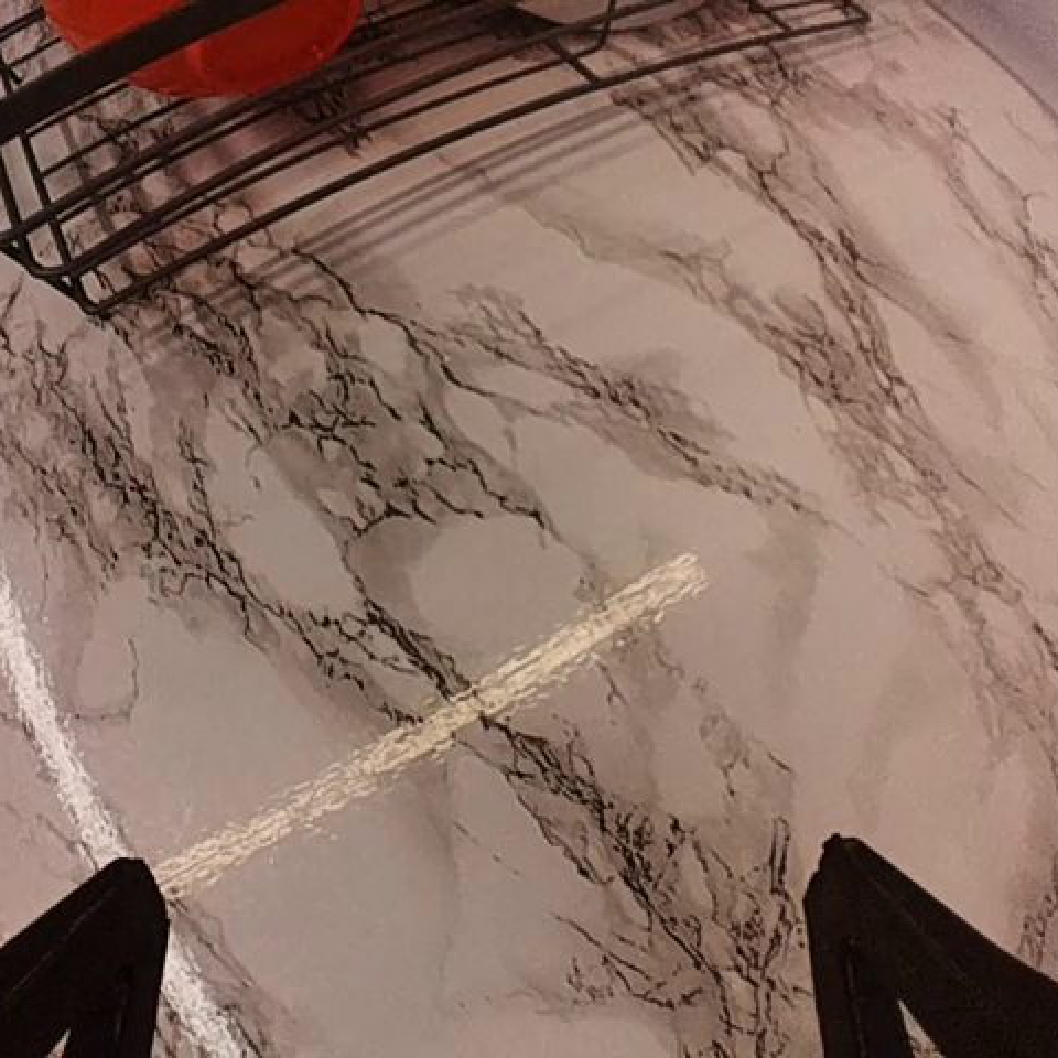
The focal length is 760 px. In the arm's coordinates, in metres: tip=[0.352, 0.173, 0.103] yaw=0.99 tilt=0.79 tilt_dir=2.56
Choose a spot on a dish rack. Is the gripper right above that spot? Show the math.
Dish rack: at (120, 221)
Where the gripper would land: (482, 842)
Offset right in the picture ~ -0.131 m
Offset up in the picture ~ 0.203 m
Picture right, in the arm's axes = (cos(yaw), sin(yaw)) = (cos(0.99), sin(0.99)) = (0.549, 0.836)
Picture up, in the arm's axes = (-sin(yaw), cos(yaw)) = (-0.836, 0.549)
Move = offset right * picture right + offset up * picture up = -0.131 * (0.549, 0.836) + 0.203 * (-0.836, 0.549) = (-0.242, 0.002) m
Goal = tip + move = (0.352, 0.173) + (-0.242, 0.002) = (0.110, 0.175) m
Distance to move = sqrt((-0.242)**2 + 0.002**2) = 0.242 m
Lined up (within 0.02 m)? 0.242 >= 0.02, so no
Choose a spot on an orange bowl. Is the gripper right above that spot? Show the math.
Orange bowl: at (285, 42)
Where the gripper would land: (482, 842)
Offset right in the picture ~ -0.057 m
Offset up in the picture ~ 0.220 m
Picture right, in the arm's axes = (cos(yaw), sin(yaw)) = (cos(0.99), sin(0.99)) = (0.549, 0.836)
Picture up, in the arm's axes = (-sin(yaw), cos(yaw)) = (-0.836, 0.549)
Move = offset right * picture right + offset up * picture up = -0.057 * (0.549, 0.836) + 0.220 * (-0.836, 0.549) = (-0.215, 0.073) m
Goal = tip + move = (0.352, 0.173) + (-0.215, 0.073) = (0.137, 0.246) m
Distance to move = sqrt((-0.215)**2 + 0.073**2) = 0.227 m
Lined up (within 0.02 m)? 0.227 >= 0.02, so no
